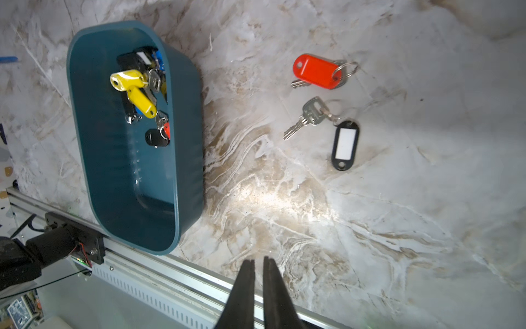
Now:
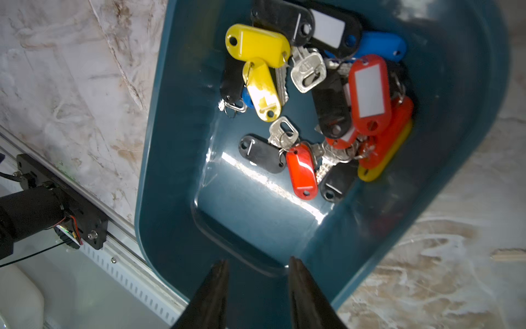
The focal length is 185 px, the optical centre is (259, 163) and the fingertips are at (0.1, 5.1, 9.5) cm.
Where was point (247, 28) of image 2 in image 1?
[119, 73]
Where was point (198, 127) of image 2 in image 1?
[118, 137]
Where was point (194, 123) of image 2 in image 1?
[113, 134]
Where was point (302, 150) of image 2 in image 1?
[167, 123]
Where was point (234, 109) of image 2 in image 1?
[136, 119]
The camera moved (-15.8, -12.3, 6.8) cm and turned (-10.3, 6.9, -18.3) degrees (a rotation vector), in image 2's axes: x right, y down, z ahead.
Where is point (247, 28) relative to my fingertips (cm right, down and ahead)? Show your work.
Match in image 1: (119, 73)
Lens distortion: small
With the camera's turn undone = (119, 73) rotated by (10.3, -6.9, 18.3) degrees = (108, -42)
Shift in x = 108 - 247 = -139 px
Pixels from centre = 108 - 259 = -151 px
Depth = (focal length * move right - pixels from centre * move ahead) / shift = (185 * (-15.8) - (-151) * 6.8) / (-139) = (-2923 - (-1026.8)) / (-139) = -1896.2 / (-139) = 13.6 cm
Right of the camera: about -0.8 cm
Down from the camera: about -9.3 cm
From the fingertips = (right, down, depth) - fingertips = (-0.8, -9.3, 13.6) - (0.1, 5.1, 9.5) = (-0.9, -14.4, 4.1) cm
Is that point where the fingertips would close? no
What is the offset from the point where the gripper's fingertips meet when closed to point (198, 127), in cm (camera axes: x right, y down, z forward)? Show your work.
Match in image 1: (118, 137)
Lens distortion: small
With the camera's turn undone = (118, 137) rotated by (10.3, -6.9, 18.3) degrees = (92, 41)
Shift in x = 92 - 198 = -106 px
Pixels from centre = 92 - 259 = -167 px
Depth = (focal length * move right - pixels from centre * move ahead) / shift = (185 * (-15.8) - (-167) * 6.8) / (-106) = (-2923 - (-1135.6)) / (-106) = -1787.4 / (-106) = 16.9 cm
Right of the camera: about -5.5 cm
Down from the camera: about -3.1 cm
From the fingertips = (right, down, depth) - fingertips = (-5.5, -3.1, 16.9) - (0.1, 5.1, 9.5) = (-5.6, -8.2, 7.4) cm
Is that point where the fingertips would close? no
